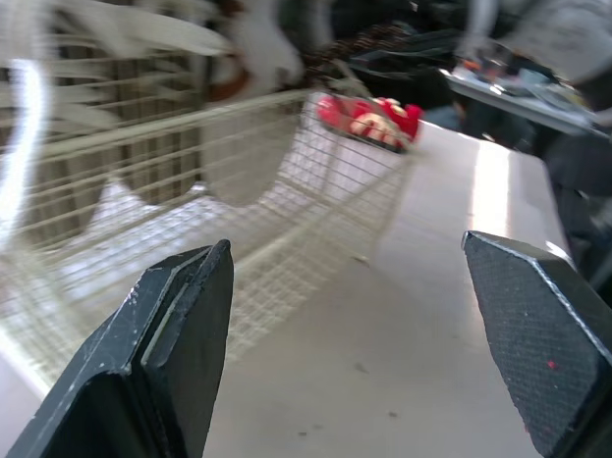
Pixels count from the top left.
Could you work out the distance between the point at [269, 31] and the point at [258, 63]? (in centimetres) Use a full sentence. The vector from the point at [269, 31] to the point at [258, 63] has a length of 1.8 centimeters.
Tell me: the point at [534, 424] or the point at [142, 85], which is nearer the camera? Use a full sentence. Looking at the point at [534, 424] and the point at [142, 85], what sits nearer the lens is the point at [534, 424].
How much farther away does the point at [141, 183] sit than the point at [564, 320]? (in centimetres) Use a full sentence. The range offset of the point at [141, 183] beyond the point at [564, 320] is 18.0 centimeters.
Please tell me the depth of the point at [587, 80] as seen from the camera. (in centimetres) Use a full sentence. The point at [587, 80] is at a depth of 30.1 centimeters.
